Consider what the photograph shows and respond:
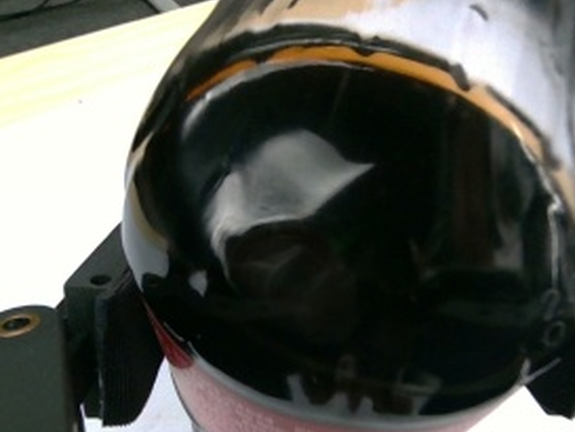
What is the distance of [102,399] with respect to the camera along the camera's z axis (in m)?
0.07

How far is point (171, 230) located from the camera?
0.211ft

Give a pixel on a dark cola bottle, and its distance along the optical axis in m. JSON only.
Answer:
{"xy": [361, 220], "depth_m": 0.056}

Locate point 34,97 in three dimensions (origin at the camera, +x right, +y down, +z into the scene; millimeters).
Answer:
(-150, -70, 272)

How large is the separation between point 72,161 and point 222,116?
0.20m

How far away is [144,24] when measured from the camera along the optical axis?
341mm

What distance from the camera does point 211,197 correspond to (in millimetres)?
61

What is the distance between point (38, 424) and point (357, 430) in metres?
0.04

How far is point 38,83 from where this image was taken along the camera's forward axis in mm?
283

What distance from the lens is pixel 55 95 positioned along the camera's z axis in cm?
27.5

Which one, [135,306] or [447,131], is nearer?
[447,131]

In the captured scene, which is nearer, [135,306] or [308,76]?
[308,76]

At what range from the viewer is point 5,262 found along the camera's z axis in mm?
191

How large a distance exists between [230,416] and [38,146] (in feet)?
0.70

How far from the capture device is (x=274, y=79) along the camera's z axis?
0.06m

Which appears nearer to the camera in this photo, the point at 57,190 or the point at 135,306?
the point at 135,306

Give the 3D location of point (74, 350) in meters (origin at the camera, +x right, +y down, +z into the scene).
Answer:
(-0.033, 0.021, 0.071)

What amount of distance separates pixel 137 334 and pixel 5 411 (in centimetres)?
2.8
